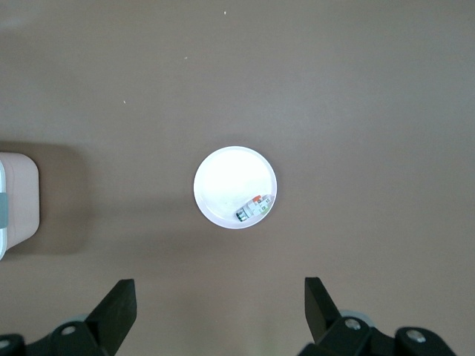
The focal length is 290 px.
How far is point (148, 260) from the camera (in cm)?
67.0
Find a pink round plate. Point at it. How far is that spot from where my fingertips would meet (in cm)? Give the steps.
Where the fingertips would meet: pixel (220, 283), depth ≈ 16.4 cm
Pink round plate: pixel (226, 185), depth ≈ 64.8 cm
Ahead = object depth − fingertip depth = 64.8 − 16.4 = 48.4 cm
Right of the fingertips ≈ -1.7 cm
Down from the fingertips ≈ -4.5 cm
Distance = √(ahead² + right² + down²) = √(48.4² + (-1.7)² + (-4.5)²) = 48.6 cm
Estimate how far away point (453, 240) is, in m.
0.665
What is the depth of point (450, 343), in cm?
68.9
